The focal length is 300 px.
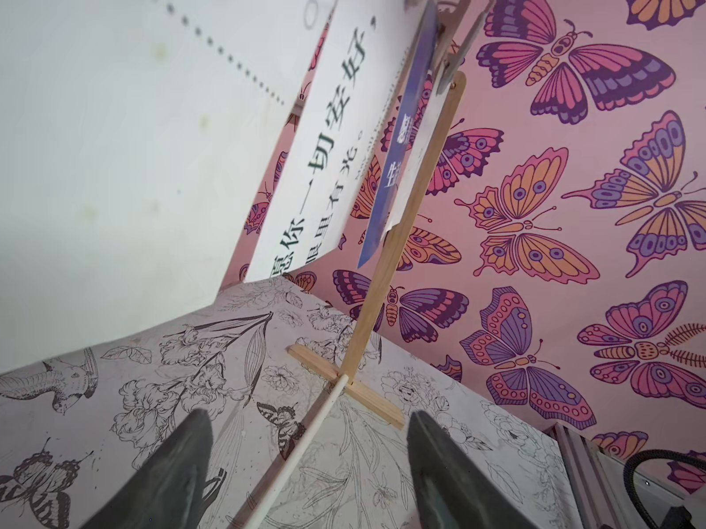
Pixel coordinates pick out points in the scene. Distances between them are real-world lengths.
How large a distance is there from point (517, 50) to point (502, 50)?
0.080 ft

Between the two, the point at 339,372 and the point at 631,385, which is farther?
the point at 631,385

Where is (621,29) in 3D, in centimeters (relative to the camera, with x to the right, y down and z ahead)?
(42.6, -35.6, 54.1)

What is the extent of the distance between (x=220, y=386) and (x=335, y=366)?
20.3 centimetres

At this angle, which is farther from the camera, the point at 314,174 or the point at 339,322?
the point at 339,322

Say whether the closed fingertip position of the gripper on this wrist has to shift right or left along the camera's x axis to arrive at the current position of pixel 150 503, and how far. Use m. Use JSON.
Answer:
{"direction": "left", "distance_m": 0.028}

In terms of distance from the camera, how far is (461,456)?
0.08 m

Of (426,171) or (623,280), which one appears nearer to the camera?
(426,171)

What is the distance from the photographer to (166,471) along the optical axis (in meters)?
0.06

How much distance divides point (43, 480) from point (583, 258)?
0.84 meters

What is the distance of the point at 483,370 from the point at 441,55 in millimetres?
675

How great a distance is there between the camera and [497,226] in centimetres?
66.2

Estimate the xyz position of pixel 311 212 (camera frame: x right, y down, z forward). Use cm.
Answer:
(-2.3, -2.6, 15.2)

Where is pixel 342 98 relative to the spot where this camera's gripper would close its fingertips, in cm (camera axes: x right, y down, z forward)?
(0.8, -11.7, 3.4)

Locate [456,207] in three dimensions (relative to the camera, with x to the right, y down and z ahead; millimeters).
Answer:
(218, -116, 682)

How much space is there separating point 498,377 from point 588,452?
0.18 metres

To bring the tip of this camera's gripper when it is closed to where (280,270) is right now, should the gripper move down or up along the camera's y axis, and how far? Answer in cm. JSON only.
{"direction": "up", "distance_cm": 4.6}

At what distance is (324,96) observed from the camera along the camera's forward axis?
115 mm

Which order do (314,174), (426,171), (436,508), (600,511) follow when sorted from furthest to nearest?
(600,511) > (426,171) > (314,174) > (436,508)

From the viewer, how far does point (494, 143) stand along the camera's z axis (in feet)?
2.07

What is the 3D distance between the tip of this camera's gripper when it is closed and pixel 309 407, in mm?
408

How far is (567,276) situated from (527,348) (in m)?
0.16

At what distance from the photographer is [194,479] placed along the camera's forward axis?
0.08m

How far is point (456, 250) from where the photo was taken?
0.70 metres

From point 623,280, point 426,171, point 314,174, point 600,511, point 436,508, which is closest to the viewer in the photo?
point 436,508

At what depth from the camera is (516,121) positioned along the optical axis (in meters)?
0.61

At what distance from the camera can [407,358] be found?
0.70m
